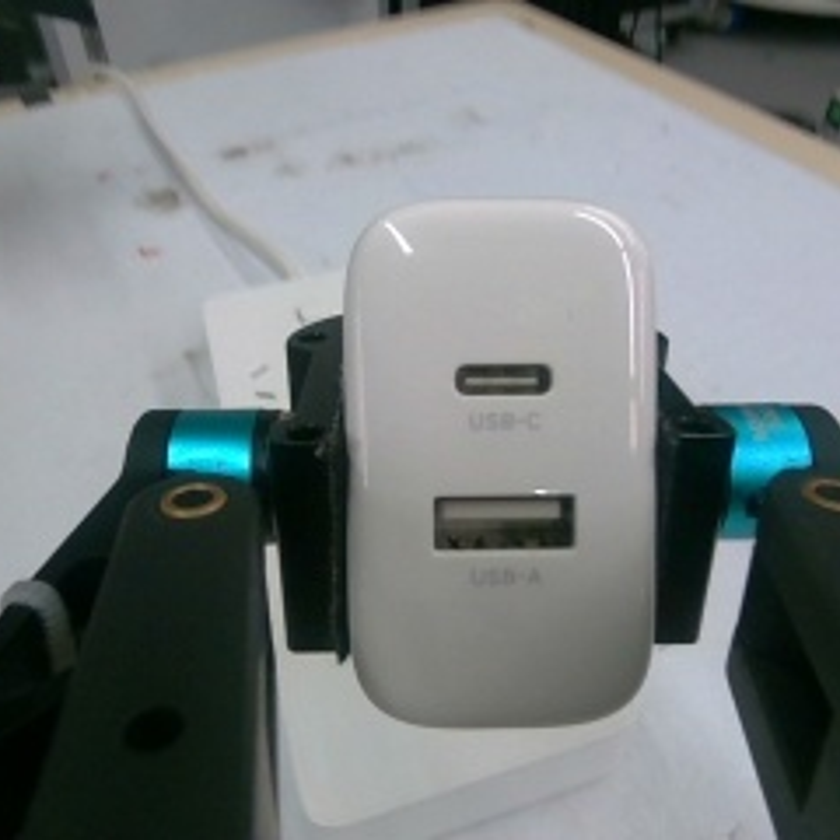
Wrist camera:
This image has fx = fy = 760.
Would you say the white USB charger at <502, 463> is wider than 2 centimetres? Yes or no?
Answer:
Yes
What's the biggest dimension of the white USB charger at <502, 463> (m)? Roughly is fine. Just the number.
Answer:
0.06
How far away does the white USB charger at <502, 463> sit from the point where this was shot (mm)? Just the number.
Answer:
88
